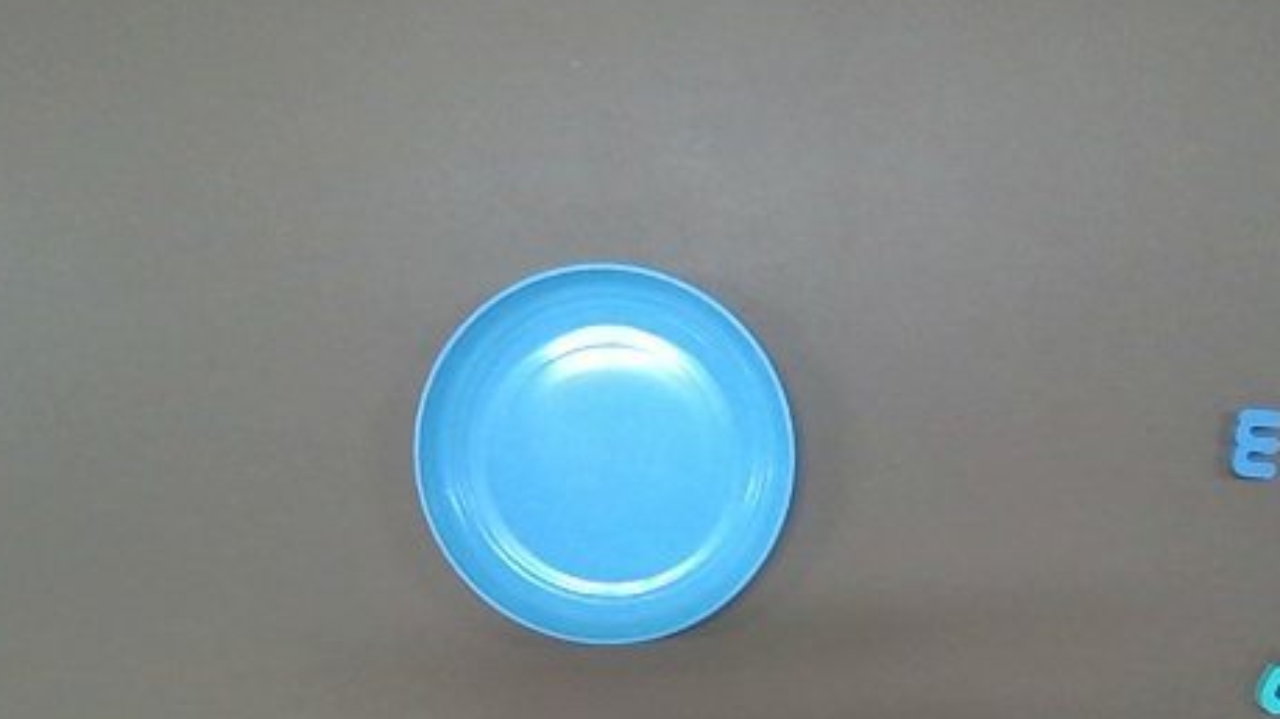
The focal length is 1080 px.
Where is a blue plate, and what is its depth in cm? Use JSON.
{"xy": [606, 441], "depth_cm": 57.7}
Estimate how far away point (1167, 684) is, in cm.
59.7
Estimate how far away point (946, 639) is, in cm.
59.4
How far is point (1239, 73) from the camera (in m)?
0.555
